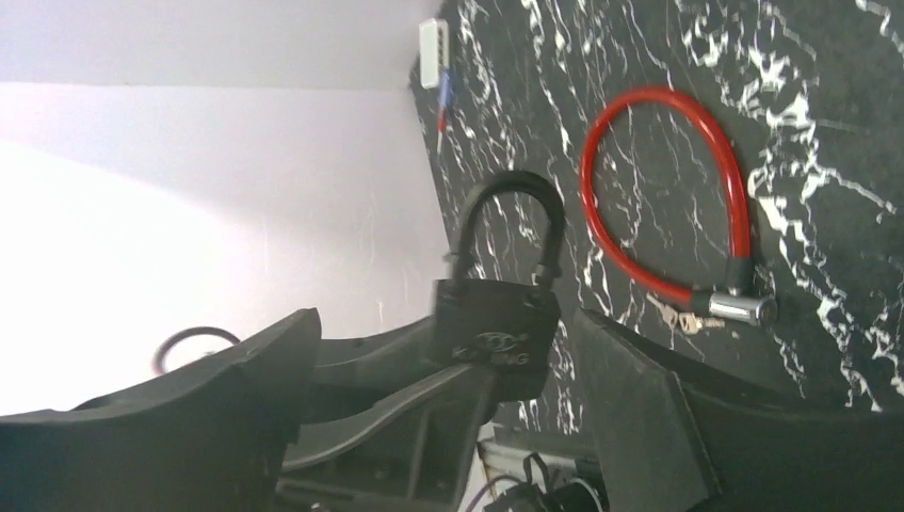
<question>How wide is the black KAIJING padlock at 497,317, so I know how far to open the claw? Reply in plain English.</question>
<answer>A gripper closing on the black KAIJING padlock at 497,317 needs an opening of about 4.3 centimetres.</answer>
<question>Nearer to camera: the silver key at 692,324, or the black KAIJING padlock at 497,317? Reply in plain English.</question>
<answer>Looking at the silver key at 692,324 and the black KAIJING padlock at 497,317, what sits nearer the lens is the black KAIJING padlock.</answer>
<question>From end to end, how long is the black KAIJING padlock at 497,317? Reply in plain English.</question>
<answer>In the real world, the longest dimension of the black KAIJING padlock at 497,317 is about 7.6 centimetres.</answer>
